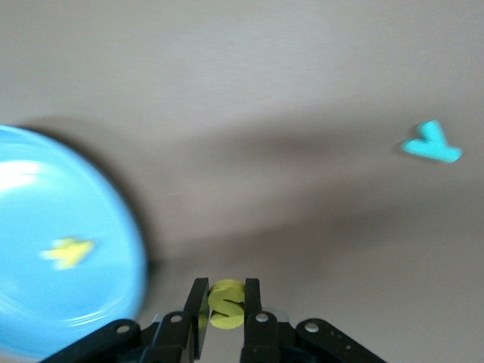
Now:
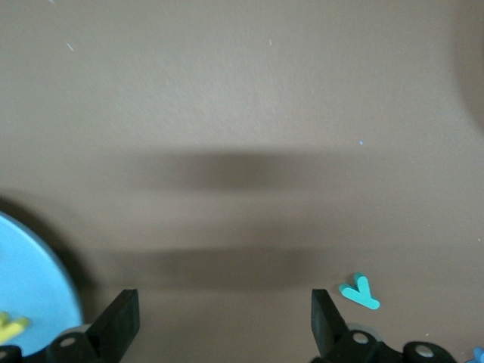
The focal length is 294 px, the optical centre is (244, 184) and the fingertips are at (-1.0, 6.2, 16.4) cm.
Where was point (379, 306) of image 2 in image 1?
[460, 156]
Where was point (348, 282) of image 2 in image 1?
[413, 136]
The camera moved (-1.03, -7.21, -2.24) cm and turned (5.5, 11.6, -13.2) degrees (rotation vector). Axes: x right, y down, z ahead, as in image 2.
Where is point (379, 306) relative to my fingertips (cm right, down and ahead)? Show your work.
Match in image 1: (460, 156)
Lens distortion: small
With the camera's turn undone = (460, 156) rotated by (-5.5, -11.6, 13.2) degrees = (378, 224)
Shift in y = 224 - 306 = -82 px
Pixels from centre = 224 - 184 = 40 px
Depth = (focal length × move down - pixels from centre × move ahead) / shift = (294 × (-7.21) - 40 × (-2.24)) / (-82) = (-2119.74 - (-89.6)) / (-82) = -2030.14 / (-82) = 24.8 cm
Right of the camera ≈ 11.5 cm
Down from the camera ≈ 10.4 cm
From the fingertips = (right, down, depth) - fingertips = (11.5, 10.4, 24.8) - (-1.0, 6.2, 16.4) = (12.5, 4.2, 8.4) cm
Between the fingers? no
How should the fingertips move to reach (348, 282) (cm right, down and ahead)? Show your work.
Match in image 1: (413, 136)
Lens distortion: small
With the camera's turn undone = (413, 136) rotated by (-5.5, -11.6, 13.2) degrees = (344, 197)
Shift in y = 197 - 282 = -85 px
Pixels from centre = 197 - 184 = 13 px
Depth = (focal length × move down - pixels from centre × move ahead) / shift = (294 × (-7.21) - 13 × (-2.24)) / (-85) = (-2119.74 - (-29.12)) / (-85) = -2090.62 / (-85) = 24.6 cm
Right of the camera = (x - centre x) × depth / focal length = (348 - 244) × 24.6 / 294 = 8.7 cm
Down from the camera = (y - centre y) × depth / focal length = (282 - 184) × 24.6 / 294 = 8.2 cm
From the fingertips = (right, down, depth) - fingertips = (8.7, 8.2, 24.6) - (-1.0, 6.2, 16.4) = (9.7, 2.0, 8.2) cm
Between the fingers? no
